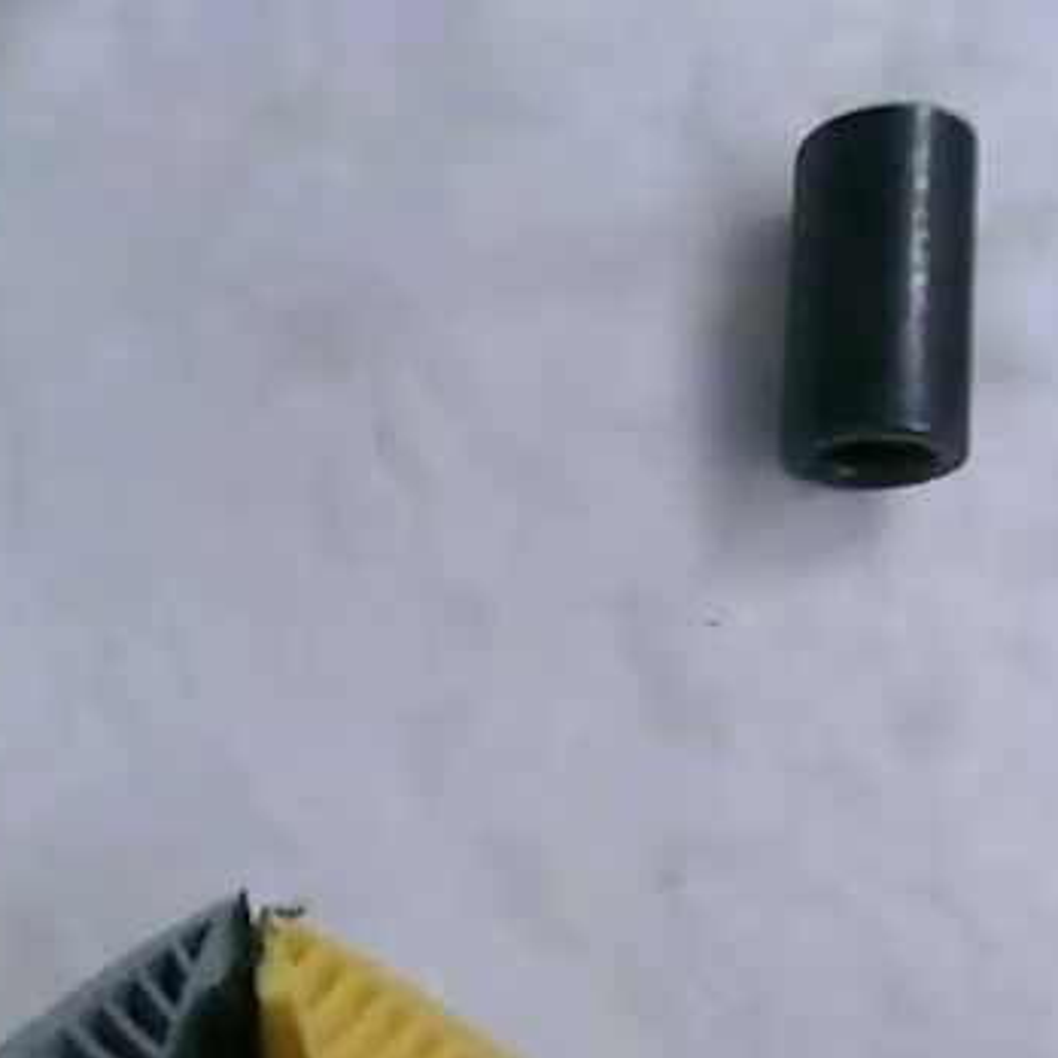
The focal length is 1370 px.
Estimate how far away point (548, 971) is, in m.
0.140
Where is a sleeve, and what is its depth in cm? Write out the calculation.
Pixel: (880, 293)
Edges: (873, 488), (884, 106)
Apparent size = sqrt((884 - 873)^2 + (488 - 106)^2) = 382 px
Physical size ≈ 3.7 cm
Distance from the camera = focal length * physical size / apparent size = 1370 * 3.7 / 382 = 13.3 cm
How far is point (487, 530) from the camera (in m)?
0.147
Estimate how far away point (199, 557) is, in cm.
14.8
